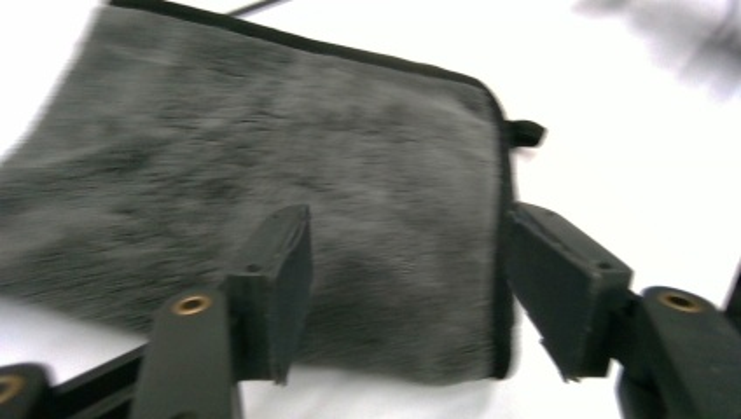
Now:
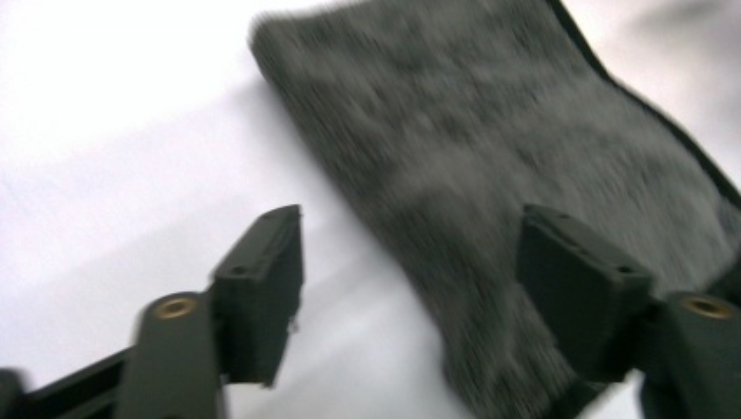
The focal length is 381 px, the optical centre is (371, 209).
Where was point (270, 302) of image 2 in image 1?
on the gripper
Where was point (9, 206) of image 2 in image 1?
out of view
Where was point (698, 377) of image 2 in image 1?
on the gripper
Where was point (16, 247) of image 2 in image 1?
out of view
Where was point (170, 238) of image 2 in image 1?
out of view
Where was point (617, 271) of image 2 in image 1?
on the gripper
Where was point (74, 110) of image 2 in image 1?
out of view
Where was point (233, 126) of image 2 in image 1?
out of view
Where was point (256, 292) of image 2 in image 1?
on the gripper
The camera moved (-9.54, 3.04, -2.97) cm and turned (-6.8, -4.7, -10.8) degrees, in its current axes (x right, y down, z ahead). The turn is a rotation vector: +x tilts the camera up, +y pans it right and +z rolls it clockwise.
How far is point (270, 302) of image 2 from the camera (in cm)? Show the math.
In image 1: it moves with the camera, so can't triangulate
Depth: about 7.2 cm
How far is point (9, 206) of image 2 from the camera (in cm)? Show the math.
In image 1: out of view, so can't triangulate
Depth: about 14.3 cm
